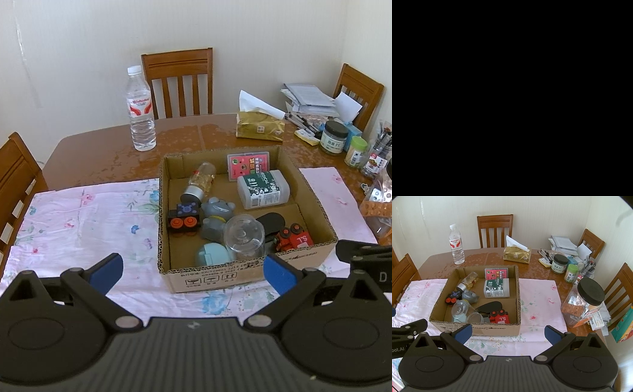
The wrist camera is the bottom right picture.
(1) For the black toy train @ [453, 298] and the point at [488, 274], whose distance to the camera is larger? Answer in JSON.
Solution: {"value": "point at [488, 274]"}
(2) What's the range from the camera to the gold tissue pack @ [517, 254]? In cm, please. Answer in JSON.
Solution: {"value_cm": 51.4}
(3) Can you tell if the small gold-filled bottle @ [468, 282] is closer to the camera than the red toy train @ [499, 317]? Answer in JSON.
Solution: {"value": false}
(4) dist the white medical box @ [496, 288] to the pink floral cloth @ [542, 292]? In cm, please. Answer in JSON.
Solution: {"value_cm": 18.0}
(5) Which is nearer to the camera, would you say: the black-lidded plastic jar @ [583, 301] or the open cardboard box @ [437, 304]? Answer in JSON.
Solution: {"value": "black-lidded plastic jar"}
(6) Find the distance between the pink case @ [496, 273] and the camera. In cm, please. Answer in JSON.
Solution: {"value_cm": 41.1}
